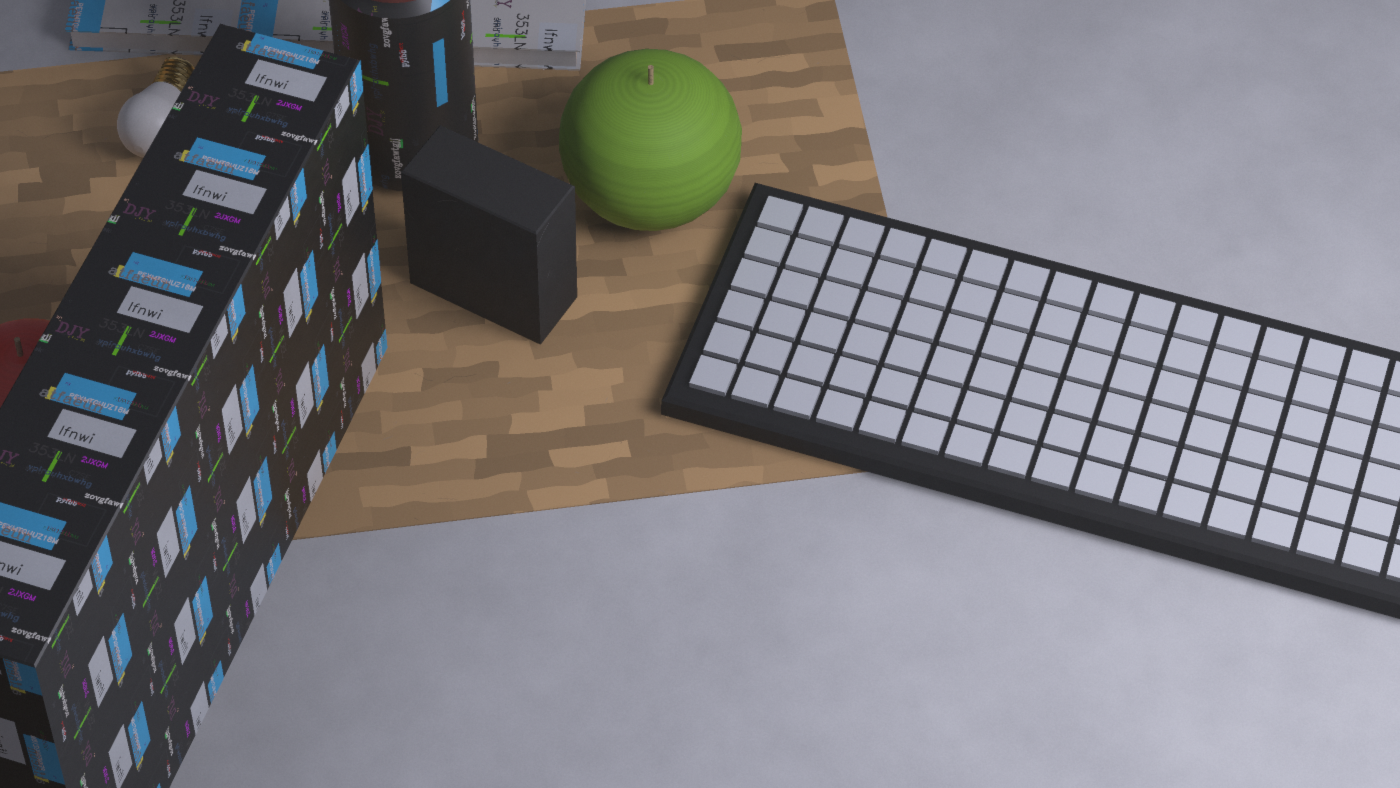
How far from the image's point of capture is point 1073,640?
4.768 ft

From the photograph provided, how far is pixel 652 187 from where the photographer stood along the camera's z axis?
5.023 feet

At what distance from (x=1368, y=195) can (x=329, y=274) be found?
48.8cm

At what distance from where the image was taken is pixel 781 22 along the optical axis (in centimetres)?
165.9

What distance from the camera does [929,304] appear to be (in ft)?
5.047

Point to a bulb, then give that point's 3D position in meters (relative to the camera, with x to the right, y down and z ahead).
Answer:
(152,106), at (-0.246, -0.129, 1.582)

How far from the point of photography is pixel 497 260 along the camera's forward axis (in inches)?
59.46

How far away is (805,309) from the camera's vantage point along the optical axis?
5.045ft

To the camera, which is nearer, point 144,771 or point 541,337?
point 144,771

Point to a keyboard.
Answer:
(1054, 395)

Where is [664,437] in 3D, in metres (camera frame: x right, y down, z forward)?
(-0.015, 0.019, 1.512)

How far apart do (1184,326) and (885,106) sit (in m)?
0.190

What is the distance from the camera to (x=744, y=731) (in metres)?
1.425

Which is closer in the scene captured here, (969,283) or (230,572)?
(230,572)

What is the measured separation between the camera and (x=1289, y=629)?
1458mm

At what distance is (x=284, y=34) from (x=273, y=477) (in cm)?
28.7

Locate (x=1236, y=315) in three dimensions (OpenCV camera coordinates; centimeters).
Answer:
(23.5, -3.4, 153.9)

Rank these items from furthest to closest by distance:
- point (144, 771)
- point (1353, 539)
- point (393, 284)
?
point (393, 284)
point (1353, 539)
point (144, 771)

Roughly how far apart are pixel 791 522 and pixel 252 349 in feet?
0.848
